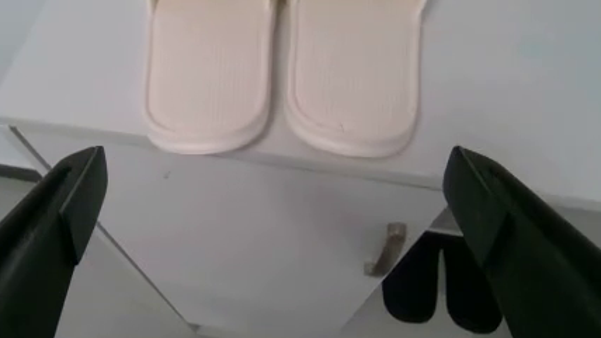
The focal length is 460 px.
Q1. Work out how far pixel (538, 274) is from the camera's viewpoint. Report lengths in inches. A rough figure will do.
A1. 4 in

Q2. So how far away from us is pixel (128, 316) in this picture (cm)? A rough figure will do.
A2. 89 cm

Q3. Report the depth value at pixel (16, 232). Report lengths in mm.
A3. 83 mm

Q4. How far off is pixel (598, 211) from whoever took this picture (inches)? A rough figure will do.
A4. 11 in

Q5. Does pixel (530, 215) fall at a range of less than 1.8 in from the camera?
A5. no

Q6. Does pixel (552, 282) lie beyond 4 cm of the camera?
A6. yes

